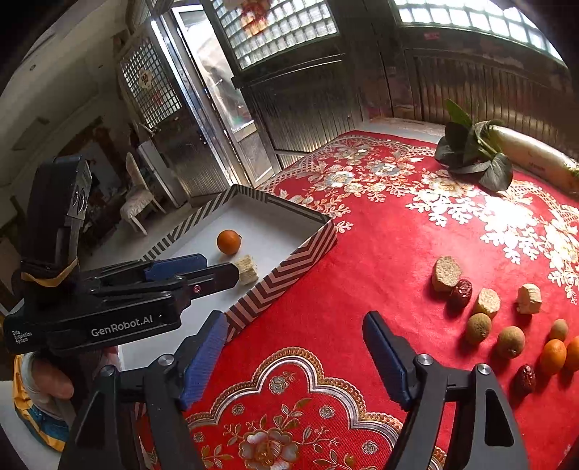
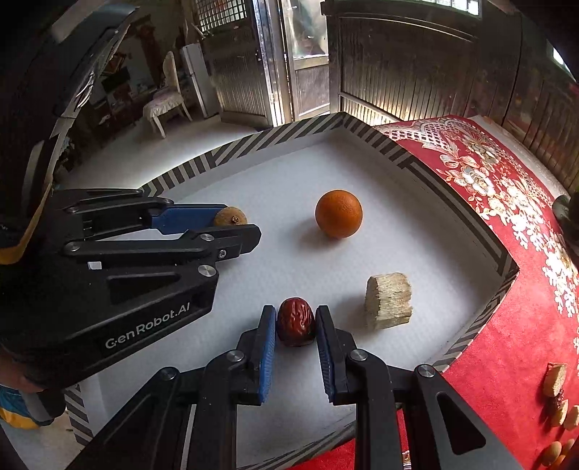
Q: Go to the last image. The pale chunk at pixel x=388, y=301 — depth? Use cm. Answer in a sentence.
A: From the lens, the pale chunk at pixel x=388, y=301 is about 10.2 cm away.
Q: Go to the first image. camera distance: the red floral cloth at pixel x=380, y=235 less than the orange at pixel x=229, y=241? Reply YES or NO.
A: YES.
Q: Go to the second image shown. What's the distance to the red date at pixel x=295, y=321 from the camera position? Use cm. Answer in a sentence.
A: The depth of the red date at pixel x=295, y=321 is 11.1 cm.
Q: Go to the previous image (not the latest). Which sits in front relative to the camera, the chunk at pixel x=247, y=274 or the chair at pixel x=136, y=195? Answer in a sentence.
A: From the camera's viewpoint, the closer of the chunk at pixel x=247, y=274 and the chair at pixel x=136, y=195 is the chunk.
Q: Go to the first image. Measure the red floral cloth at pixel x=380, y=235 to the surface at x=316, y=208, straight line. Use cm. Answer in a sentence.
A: The estimated distance from the surface at x=316, y=208 to the red floral cloth at pixel x=380, y=235 is 10.7 cm.
